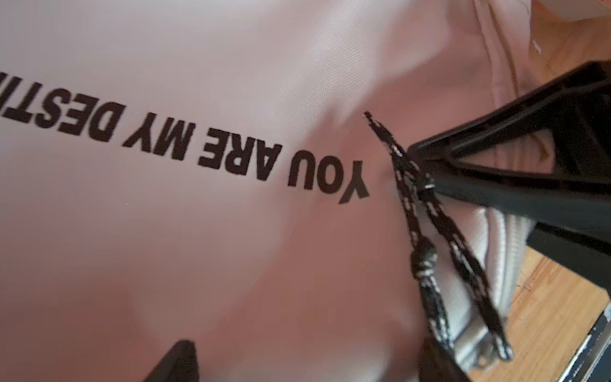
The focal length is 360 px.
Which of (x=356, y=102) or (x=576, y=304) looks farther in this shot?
(x=576, y=304)

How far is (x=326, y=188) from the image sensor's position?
0.16m

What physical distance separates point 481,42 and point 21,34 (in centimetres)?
21.1

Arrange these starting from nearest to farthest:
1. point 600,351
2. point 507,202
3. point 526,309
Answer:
point 507,202 → point 526,309 → point 600,351

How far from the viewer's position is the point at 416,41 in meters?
0.18

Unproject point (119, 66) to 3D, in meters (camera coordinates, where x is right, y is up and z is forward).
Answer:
(-0.084, 0.053, 0.157)

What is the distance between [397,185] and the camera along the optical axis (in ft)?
0.45

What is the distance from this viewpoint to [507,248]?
124mm

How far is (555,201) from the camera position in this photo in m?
0.11

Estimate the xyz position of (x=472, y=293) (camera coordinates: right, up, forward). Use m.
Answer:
(0.052, -0.029, 0.117)

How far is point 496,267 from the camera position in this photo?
12.2 centimetres

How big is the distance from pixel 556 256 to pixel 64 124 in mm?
201

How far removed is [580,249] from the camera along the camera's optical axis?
124 mm

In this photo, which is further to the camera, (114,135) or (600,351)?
(600,351)

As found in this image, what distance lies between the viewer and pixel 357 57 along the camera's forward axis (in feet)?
0.56

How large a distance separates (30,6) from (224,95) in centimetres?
9.3

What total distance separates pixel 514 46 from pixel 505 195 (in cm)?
8.2

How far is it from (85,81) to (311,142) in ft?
0.34

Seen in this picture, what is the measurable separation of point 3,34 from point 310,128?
0.459 feet

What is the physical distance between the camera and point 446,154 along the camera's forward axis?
0.433ft

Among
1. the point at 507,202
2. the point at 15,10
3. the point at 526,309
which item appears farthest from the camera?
the point at 526,309

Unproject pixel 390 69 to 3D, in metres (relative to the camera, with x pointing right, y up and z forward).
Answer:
(0.042, 0.056, 0.171)

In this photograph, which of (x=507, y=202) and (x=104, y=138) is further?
(x=104, y=138)
